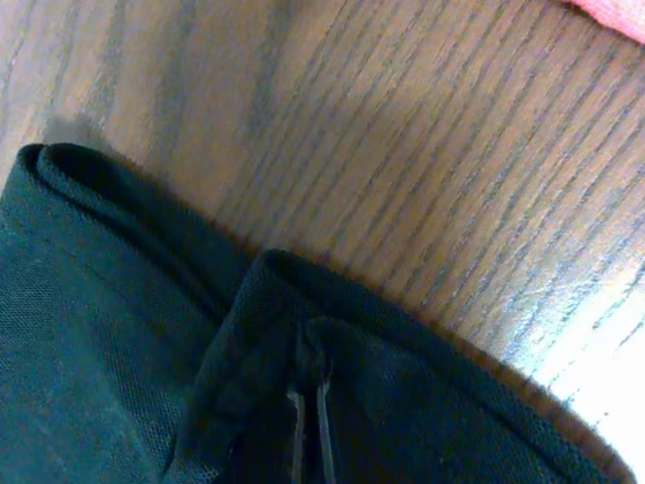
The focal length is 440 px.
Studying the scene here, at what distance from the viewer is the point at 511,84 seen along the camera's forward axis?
0.284ft

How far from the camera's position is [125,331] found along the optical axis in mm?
114

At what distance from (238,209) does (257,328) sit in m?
0.030

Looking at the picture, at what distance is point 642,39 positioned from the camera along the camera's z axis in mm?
75

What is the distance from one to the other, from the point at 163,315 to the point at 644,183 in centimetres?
11.0

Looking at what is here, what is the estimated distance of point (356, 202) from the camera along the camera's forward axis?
0.319 ft

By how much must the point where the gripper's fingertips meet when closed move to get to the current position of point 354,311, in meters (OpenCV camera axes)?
(0.011, -0.019, 0.005)

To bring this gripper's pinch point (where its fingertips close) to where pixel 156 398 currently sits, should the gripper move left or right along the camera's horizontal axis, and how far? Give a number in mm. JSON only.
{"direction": "left", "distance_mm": 41}

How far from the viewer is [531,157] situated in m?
0.087

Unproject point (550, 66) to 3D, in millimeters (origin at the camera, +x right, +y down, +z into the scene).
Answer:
(44, -34, 85)

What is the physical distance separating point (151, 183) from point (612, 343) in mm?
110

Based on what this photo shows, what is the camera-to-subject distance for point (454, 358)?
0.095 meters

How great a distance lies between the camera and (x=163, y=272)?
4.35 inches

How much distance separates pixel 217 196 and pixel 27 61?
68 mm

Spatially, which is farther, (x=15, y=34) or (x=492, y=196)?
(x=15, y=34)

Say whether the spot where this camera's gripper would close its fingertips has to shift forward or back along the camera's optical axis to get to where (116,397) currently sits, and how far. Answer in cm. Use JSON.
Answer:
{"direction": "forward", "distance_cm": 2.3}

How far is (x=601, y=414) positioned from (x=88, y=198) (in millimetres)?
129

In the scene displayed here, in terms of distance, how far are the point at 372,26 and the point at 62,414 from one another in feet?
0.440

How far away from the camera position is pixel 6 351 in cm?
12.5

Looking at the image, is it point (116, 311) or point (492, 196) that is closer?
point (492, 196)

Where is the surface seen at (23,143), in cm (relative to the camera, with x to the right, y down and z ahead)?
(-8.4, -2.8, 11.9)

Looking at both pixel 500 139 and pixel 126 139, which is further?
pixel 126 139

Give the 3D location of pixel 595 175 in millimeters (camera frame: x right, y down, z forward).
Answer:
(53, -13, 85)

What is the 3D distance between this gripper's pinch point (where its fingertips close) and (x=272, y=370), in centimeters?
1.5

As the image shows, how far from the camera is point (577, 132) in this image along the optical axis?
0.085 m
